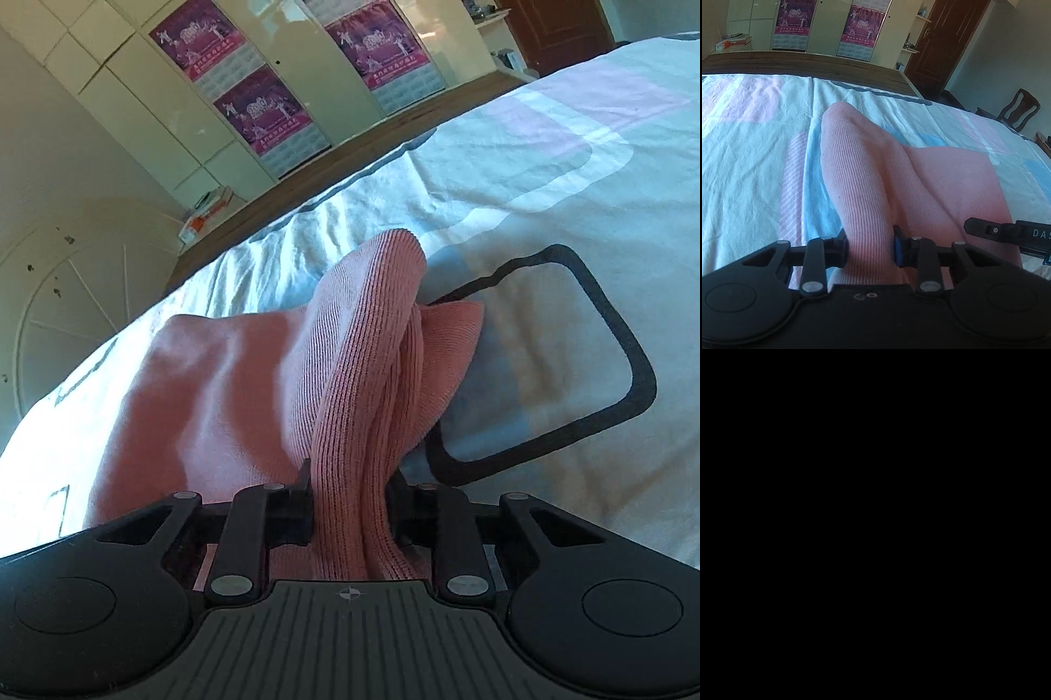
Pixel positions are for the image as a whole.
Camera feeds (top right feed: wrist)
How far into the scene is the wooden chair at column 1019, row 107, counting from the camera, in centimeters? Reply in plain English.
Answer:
Looking through the camera, the wooden chair at column 1019, row 107 is about 186.2 cm away.
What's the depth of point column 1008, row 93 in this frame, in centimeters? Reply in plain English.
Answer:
In camera coordinates, point column 1008, row 93 has a depth of 203.2 cm.
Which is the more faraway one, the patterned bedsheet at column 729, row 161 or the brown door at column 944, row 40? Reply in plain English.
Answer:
Looking at the patterned bedsheet at column 729, row 161 and the brown door at column 944, row 40, the one further back is the brown door.
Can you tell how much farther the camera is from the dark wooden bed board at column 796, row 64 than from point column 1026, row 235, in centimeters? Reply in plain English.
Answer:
Taking point column 1026, row 235 as the reference, the dark wooden bed board at column 796, row 64 is farther away by 109.9 cm.
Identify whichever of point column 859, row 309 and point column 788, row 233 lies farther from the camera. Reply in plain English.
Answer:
Of point column 859, row 309 and point column 788, row 233, the one sitting further away is point column 788, row 233.
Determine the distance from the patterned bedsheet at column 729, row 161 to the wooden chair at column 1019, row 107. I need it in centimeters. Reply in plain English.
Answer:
The patterned bedsheet at column 729, row 161 and the wooden chair at column 1019, row 107 sit about 265.4 cm from each other.
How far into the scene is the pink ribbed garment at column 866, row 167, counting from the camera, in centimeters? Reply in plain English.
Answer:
The pink ribbed garment at column 866, row 167 is at a depth of 15.1 cm.
